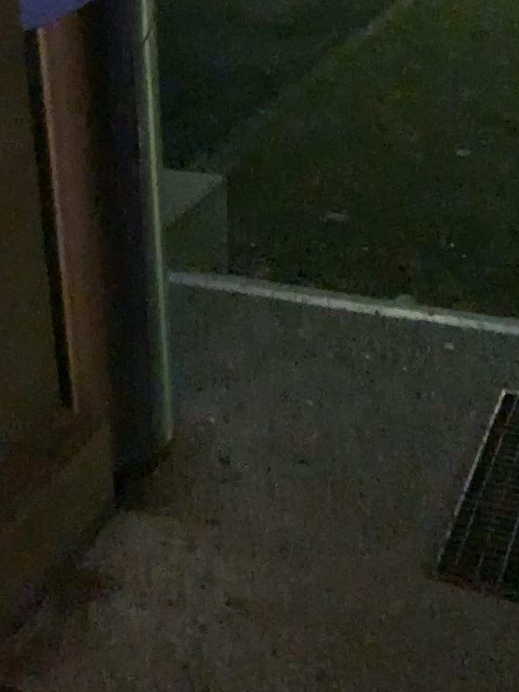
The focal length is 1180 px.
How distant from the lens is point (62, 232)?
1.98 m

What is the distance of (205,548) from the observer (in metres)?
2.15

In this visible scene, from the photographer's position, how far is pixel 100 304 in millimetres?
2123

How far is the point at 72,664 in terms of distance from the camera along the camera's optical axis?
73.0 inches

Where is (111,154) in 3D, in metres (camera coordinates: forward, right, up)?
(2.05, -0.26, 0.33)

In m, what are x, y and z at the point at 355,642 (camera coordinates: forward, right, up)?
(1.90, 0.16, -0.48)

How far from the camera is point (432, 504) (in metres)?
2.29

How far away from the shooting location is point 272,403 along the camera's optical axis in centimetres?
263

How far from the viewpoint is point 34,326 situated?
199 cm

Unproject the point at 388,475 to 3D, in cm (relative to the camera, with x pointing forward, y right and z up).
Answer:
(238, 26, -26)

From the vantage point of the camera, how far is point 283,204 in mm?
4818

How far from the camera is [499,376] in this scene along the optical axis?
2.73m

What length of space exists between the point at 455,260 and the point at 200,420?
6.81 feet
